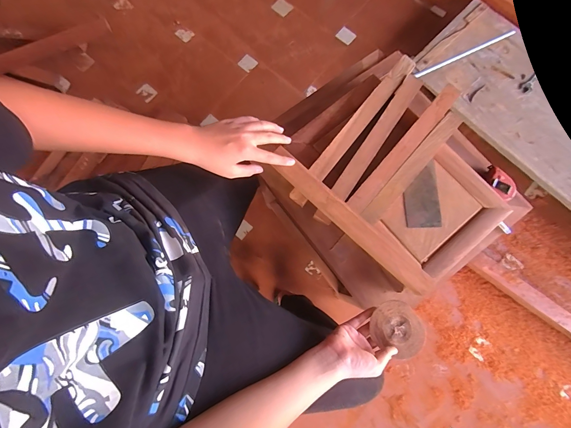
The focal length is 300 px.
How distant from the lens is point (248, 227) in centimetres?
109.7

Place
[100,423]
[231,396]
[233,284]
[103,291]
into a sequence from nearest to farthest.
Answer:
[100,423]
[103,291]
[231,396]
[233,284]

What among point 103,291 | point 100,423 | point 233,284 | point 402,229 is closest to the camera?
point 100,423

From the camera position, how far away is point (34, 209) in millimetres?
246

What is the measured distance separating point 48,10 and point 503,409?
228.6cm

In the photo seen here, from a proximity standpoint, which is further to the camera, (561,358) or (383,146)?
(561,358)

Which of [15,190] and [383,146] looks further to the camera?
[383,146]

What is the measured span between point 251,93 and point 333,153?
33.88 inches

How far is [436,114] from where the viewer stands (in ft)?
1.81

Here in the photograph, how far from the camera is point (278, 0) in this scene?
1.33 m

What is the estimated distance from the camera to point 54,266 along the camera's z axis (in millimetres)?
252

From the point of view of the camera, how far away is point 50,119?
33.9cm

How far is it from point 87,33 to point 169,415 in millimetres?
1424

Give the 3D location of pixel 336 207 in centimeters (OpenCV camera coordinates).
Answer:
(8.3, -1.0, 48.6)

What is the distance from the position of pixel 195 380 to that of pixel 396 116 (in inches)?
21.32

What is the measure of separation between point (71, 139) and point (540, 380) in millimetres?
1450

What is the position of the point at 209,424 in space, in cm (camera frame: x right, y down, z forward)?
(-9.3, 25.6, 36.2)

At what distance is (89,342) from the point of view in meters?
0.26

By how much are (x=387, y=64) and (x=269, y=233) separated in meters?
0.66

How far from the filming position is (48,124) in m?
0.34

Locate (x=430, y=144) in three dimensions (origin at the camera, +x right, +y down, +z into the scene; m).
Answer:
(0.264, -0.127, 0.540)

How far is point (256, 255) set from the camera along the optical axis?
107.4cm

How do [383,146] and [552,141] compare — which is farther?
[552,141]
